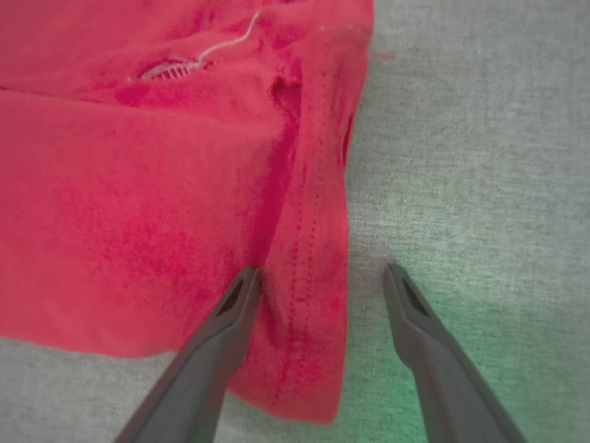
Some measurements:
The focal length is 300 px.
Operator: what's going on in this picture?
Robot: two dark gripper fingers are positioned around the folded edge of a red cloth with visible stitching, on a greyish woven surface.
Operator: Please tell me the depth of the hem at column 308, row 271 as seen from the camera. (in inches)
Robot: 3.8 inches
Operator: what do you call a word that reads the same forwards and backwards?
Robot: it's called a palindrome.
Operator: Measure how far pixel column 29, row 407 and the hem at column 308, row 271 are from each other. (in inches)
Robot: 4.7 inches
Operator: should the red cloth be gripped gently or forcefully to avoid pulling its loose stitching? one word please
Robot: gently
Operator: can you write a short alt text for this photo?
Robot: a gripper reaches over a piece of red fabric lying on a grey woven surface.
